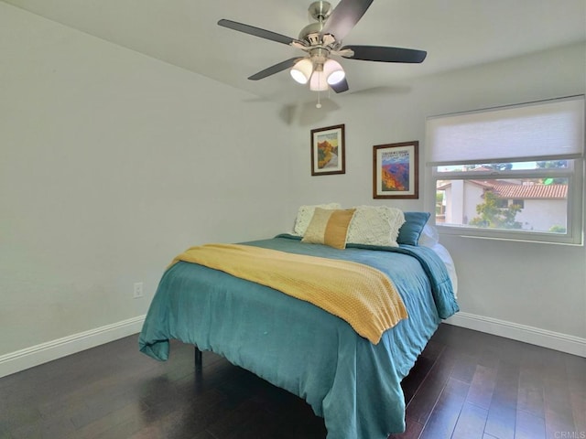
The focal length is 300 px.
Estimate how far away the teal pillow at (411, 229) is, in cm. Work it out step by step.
Edge pixels: (417, 211), (408, 245)
Physical span ≈ 30.0 cm
Apparent span = sqrt((417 - 408)^2 + (245 - 211)^2) = 35 px
Distance = focal length * physical span / apparent span = 300 * 30.0 / 35 = 257.1 cm
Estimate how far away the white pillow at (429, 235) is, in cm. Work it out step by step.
Edge pixels: (428, 224), (428, 247)
Physical span ≈ 20.7 cm
Apparent span = 247 - 224 = 23 px
Distance = focal length * physical span / apparent span = 300 * 20.7 / 23 = 270.0 cm
